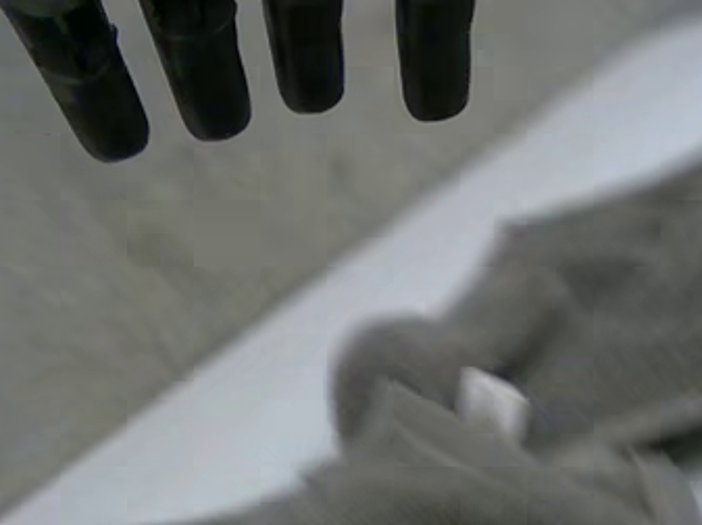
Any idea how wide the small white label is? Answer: Looks like 20 mm.
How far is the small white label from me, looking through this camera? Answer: Somewhere near 323 mm.
